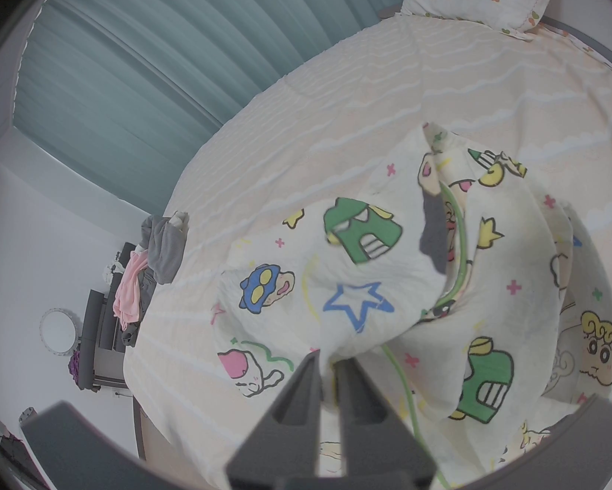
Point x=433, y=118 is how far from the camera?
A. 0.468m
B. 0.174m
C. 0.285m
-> B
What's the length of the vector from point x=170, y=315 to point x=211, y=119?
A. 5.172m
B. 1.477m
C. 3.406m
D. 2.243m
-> B
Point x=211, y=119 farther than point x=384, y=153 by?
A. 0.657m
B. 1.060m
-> B
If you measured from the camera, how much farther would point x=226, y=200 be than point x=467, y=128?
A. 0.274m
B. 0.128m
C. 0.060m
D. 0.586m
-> A
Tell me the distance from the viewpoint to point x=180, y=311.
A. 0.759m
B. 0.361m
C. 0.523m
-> B
